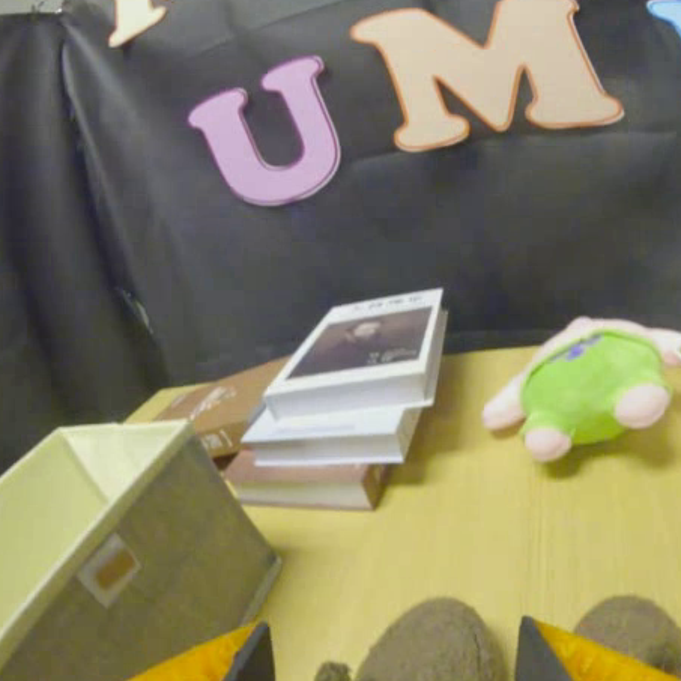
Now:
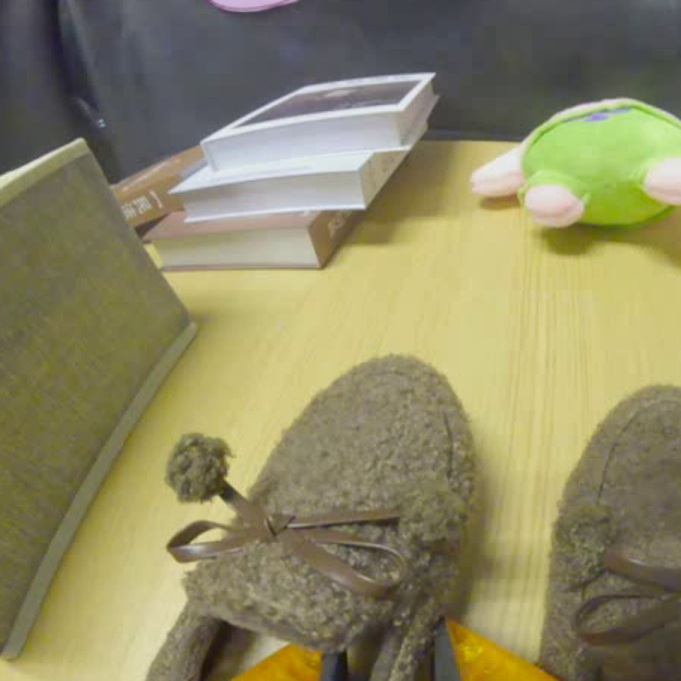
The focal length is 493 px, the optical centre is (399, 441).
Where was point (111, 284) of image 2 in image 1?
[224, 538]
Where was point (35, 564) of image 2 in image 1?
out of view
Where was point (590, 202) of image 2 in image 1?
[575, 435]
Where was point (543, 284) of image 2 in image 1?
[543, 510]
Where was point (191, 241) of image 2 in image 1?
[265, 483]
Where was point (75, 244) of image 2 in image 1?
[196, 511]
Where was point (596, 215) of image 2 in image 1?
[582, 440]
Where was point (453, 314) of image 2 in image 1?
[479, 544]
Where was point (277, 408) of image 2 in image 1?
[356, 627]
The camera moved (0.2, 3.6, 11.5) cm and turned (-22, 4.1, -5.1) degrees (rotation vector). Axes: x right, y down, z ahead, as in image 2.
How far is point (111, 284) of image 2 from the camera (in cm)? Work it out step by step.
Same point in image 1: (224, 538)
Lens distortion: too large to triangulate
Depth ~ 23.3 cm
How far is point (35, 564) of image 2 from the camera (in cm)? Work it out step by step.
Same point in image 1: out of view, so can't triangulate
Depth ~ 20.8 cm
